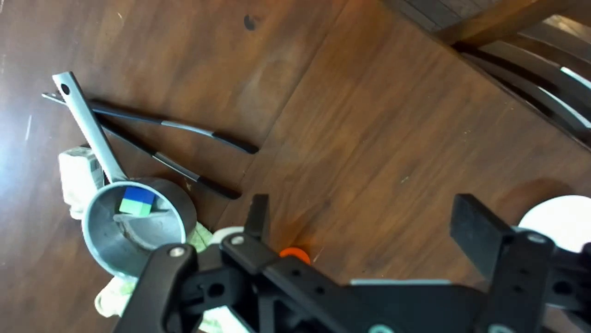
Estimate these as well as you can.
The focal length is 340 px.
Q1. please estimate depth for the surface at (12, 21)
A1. Relative to the camera, the surface at (12, 21) sits at a depth of 47.6 centimetres.

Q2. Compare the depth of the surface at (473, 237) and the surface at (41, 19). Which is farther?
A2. Measured from the camera, the farther of the surface at (473, 237) and the surface at (41, 19) is the surface at (41, 19).

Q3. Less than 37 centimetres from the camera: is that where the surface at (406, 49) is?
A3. Nope.

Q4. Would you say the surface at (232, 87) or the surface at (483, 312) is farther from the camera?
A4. Of the surface at (232, 87) and the surface at (483, 312), the camera is farther from the surface at (232, 87).

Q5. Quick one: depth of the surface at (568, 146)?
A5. Seen from the camera, the surface at (568, 146) lies at a depth of 50.3 centimetres.

